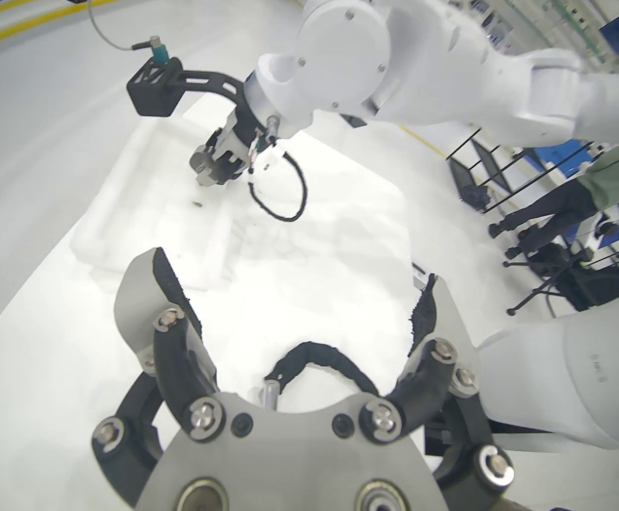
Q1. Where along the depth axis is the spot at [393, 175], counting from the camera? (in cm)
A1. Maybe 216.9cm.

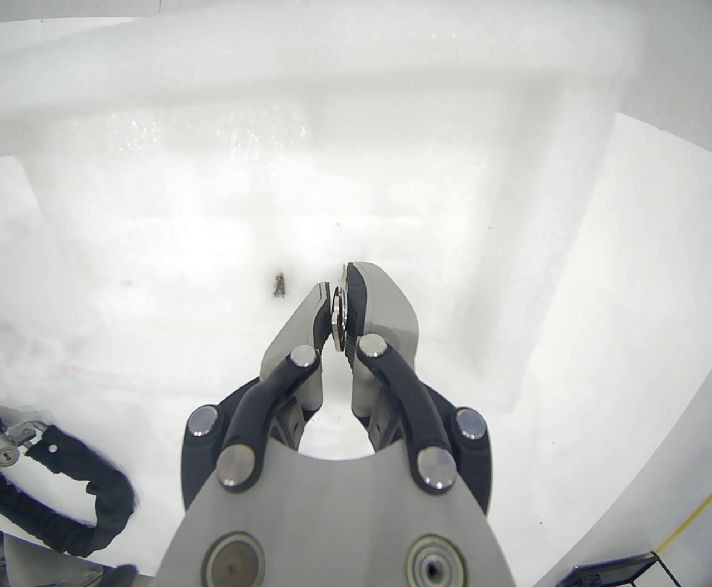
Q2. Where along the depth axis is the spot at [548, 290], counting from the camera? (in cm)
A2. Maybe 17.5cm.

